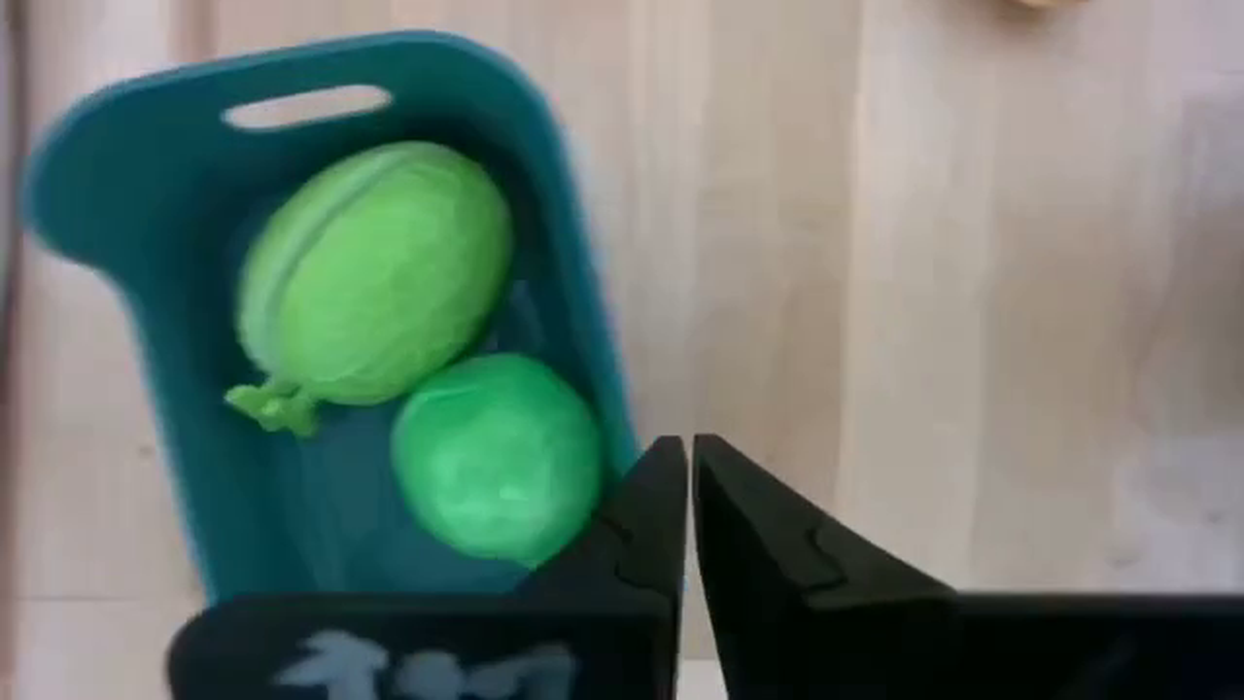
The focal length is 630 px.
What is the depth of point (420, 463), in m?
0.141
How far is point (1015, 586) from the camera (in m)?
0.200
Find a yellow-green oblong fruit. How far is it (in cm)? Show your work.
Pixel: (374, 263)
Endpoints: (251, 358), (498, 189)
Apparent span = sqrt((498 - 251)**2 + (358 - 189)**2) = 299 px
True span ~ 6.9 cm
Distance = focal length * true span / apparent span = 630 * 6.9 / 299 = 14.5 cm
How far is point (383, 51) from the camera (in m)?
0.124
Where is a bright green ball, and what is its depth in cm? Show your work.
Pixel: (494, 457)
Endpoints: (428, 531), (572, 386)
Apparent span = sqrt((572 - 428)**2 + (531 - 386)**2) = 204 px
True span ~ 4.6 cm
Distance = focal length * true span / apparent span = 630 * 4.6 / 204 = 14.2 cm
